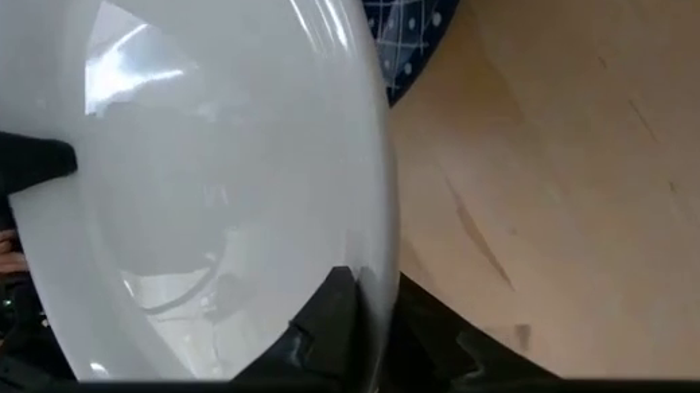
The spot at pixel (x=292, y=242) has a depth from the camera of 13 centimeters.
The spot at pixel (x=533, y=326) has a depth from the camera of 22 centimeters.
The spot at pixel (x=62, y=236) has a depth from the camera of 19 centimeters.
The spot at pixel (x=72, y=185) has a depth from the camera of 19 centimeters.
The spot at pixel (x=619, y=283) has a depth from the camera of 17 centimeters.
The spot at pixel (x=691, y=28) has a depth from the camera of 12 centimeters.
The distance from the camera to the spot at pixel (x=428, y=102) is 20 centimeters.
